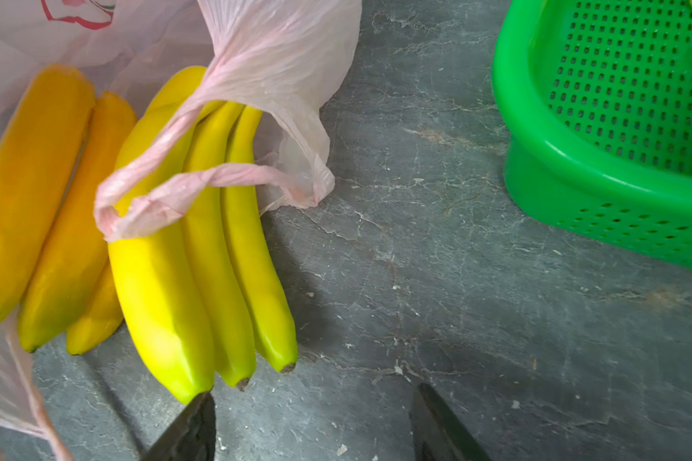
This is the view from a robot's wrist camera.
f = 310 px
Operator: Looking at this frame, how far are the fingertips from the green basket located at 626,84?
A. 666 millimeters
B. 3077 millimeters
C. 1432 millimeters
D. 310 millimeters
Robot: D.
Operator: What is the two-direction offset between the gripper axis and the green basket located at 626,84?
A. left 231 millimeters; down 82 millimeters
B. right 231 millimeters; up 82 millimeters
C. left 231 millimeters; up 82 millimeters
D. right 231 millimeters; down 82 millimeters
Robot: B.
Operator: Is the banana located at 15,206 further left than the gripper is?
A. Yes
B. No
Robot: A.
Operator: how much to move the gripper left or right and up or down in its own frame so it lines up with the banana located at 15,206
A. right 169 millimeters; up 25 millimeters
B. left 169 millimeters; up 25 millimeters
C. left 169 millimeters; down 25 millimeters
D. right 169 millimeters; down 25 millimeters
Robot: B.
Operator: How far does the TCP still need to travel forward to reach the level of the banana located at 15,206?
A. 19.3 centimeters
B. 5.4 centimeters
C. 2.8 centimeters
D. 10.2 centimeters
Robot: D.
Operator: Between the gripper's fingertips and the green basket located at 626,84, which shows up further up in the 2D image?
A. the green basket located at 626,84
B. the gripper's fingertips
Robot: A.
